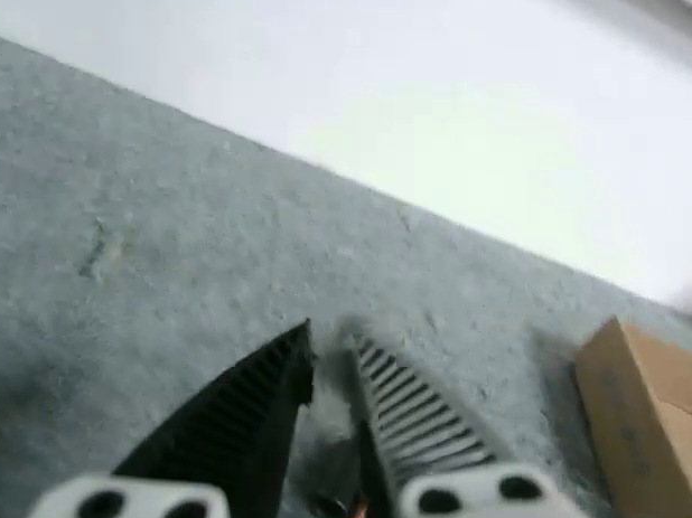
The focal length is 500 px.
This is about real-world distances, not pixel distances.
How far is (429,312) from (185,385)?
185mm

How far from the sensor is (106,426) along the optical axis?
0.681ft

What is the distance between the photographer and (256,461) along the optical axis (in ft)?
0.28

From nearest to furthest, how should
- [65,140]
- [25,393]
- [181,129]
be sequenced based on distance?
[25,393]
[65,140]
[181,129]

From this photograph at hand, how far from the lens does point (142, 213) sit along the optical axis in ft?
1.04

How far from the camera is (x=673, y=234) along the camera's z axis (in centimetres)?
49.8

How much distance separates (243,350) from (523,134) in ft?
1.03

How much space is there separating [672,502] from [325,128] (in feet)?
1.16

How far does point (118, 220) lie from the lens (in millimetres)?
302

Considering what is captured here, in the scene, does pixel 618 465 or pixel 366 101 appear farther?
pixel 366 101

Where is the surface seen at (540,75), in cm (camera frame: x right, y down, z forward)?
(15.6, -14.8, 41.0)

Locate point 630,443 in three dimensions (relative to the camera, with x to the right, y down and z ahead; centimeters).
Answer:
(16.6, 10.8, 29.6)

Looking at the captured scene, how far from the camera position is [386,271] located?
1.246ft

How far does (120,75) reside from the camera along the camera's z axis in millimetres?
420

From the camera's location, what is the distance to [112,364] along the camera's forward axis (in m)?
0.23

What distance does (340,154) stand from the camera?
456mm

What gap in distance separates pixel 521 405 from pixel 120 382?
0.781 ft

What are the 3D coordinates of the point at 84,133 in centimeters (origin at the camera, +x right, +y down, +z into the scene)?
(-18.3, -8.8, 35.4)

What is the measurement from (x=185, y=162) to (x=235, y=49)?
104 mm

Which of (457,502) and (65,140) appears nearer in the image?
(457,502)

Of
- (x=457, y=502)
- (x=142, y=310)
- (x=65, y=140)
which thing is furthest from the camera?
(x=65, y=140)

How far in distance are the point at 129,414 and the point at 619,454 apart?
0.895 ft

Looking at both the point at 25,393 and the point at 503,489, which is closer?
the point at 503,489
